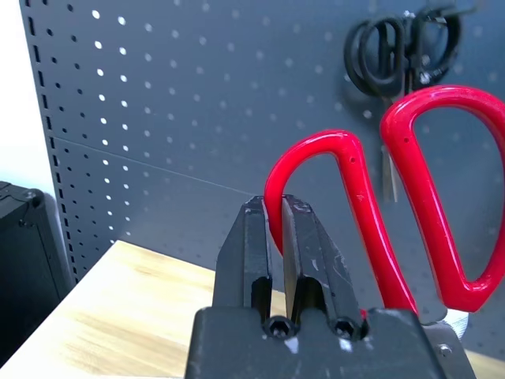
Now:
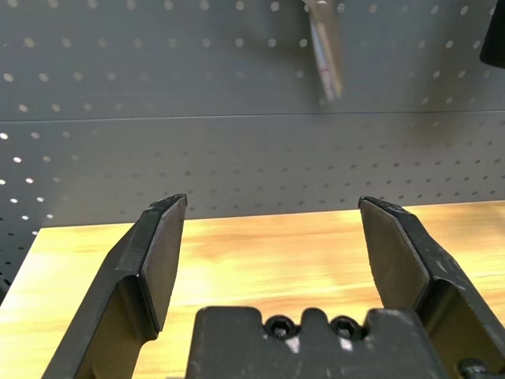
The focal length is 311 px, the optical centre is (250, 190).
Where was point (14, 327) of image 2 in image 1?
[74, 313]
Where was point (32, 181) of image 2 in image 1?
[128, 204]
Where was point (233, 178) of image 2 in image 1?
[280, 255]
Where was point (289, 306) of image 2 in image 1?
out of view
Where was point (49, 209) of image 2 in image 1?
[128, 227]
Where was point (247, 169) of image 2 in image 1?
hidden
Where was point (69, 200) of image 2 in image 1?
[146, 227]
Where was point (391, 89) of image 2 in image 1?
hidden
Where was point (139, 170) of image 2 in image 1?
[207, 224]
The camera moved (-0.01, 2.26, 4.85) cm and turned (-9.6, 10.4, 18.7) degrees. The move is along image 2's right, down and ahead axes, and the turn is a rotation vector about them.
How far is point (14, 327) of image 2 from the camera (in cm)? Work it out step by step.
In image 1: (74, 313)
Lens distortion: small
Without the rotation = (74, 313) rotated by (9.6, -10.4, -18.7) degrees = (52, 327)
Disparity in x = 52 - 14 = 38 px
Pixels from centre = 52 - 250 = -198 px
Depth = (focal length * move right - pixels from centre * move ahead) / disparity = (311 * (-0.01) - (-198) * 4.85) / 38 = (-3.11 - (-960.3)) / 38 = 957.19 / 38 = 25.2 cm
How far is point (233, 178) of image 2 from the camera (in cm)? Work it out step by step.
In image 1: (280, 255)
Lens distortion: small
Without the rotation = (280, 255) rotated by (9.6, -10.4, -18.7) degrees = (235, 199)
Disparity in y = 199 - 178 = 21 px
Pixels from centre = 199 - 190 = 9 px
Depth = (focal length * move down - pixels from centre * move ahead) / disparity = (311 * 2.26 - 9 * 4.85) / 21 = (702.86 - 43.65) / 21 = 659.21 / 21 = 31.4 cm
